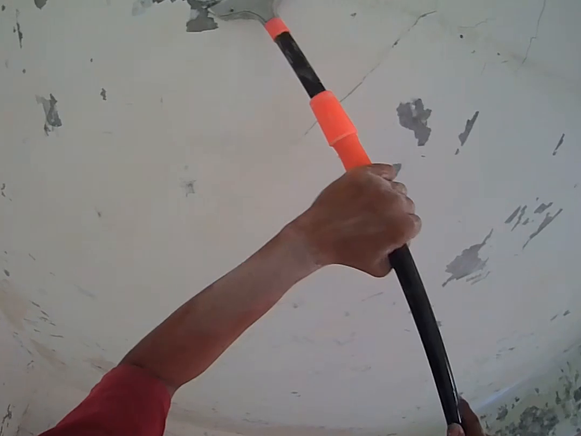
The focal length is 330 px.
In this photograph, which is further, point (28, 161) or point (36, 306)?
point (36, 306)

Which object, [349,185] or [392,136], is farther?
[392,136]

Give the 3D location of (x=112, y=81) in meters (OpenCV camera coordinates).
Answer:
(-0.245, -0.190, 0.389)

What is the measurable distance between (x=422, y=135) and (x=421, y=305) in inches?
9.89

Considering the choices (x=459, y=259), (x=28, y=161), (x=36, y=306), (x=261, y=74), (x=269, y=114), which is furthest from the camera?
(x=36, y=306)

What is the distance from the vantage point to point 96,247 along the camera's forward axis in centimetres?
60.7

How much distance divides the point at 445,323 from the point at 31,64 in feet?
3.408

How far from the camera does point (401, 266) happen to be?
311 mm

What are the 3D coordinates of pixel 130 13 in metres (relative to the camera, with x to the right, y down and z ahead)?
(-0.196, -0.259, 0.327)

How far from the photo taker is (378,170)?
290mm

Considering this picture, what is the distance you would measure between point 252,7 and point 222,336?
0.359m

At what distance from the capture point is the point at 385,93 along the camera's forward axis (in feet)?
1.329

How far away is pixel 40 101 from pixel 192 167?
28.5 centimetres

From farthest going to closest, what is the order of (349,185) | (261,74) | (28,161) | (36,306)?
(36,306), (28,161), (261,74), (349,185)

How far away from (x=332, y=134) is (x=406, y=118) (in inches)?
6.90

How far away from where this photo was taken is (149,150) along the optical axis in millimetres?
463

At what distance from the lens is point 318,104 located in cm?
30.8

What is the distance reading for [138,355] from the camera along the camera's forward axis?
0.329m

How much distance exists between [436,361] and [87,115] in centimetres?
57.3

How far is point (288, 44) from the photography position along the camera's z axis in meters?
0.308

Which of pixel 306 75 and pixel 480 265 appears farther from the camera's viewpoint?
pixel 480 265

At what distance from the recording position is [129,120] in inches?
16.92

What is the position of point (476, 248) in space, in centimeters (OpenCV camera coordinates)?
(38.1, 7.1, 60.1)
